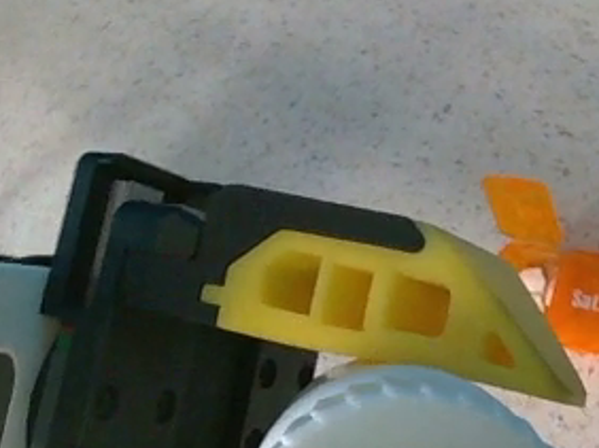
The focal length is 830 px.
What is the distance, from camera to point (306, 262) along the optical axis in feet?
0.480

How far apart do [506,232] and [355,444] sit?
27.3 cm

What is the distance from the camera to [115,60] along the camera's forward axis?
55.8 cm

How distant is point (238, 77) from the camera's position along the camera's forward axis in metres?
0.493

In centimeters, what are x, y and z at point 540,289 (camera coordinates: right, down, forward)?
(10.4, 2.8, 35.0)

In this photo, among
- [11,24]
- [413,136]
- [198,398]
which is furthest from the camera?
[11,24]

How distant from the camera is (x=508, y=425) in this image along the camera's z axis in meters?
0.084

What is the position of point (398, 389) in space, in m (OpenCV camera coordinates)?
(0.011, 0.018, 0.088)

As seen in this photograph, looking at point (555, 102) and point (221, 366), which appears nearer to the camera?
point (221, 366)

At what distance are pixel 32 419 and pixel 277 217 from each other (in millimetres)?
63

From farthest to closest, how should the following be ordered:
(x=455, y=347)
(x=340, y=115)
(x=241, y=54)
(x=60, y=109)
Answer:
(x=60, y=109) → (x=241, y=54) → (x=340, y=115) → (x=455, y=347)

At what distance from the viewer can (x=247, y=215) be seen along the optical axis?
14.9cm

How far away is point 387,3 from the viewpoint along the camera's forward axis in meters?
0.447

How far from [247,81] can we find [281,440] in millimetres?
413

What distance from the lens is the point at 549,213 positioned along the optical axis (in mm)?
320

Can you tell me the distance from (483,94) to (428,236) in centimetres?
27.5

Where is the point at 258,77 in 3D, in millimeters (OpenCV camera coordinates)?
(-22, -84, 484)

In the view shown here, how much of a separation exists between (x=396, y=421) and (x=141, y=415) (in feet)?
0.293

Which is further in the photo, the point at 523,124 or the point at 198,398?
the point at 523,124

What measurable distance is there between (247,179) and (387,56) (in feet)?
0.338

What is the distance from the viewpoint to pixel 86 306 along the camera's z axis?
0.167 m

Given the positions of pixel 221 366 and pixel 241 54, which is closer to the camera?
pixel 221 366

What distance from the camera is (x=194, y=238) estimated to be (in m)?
0.151
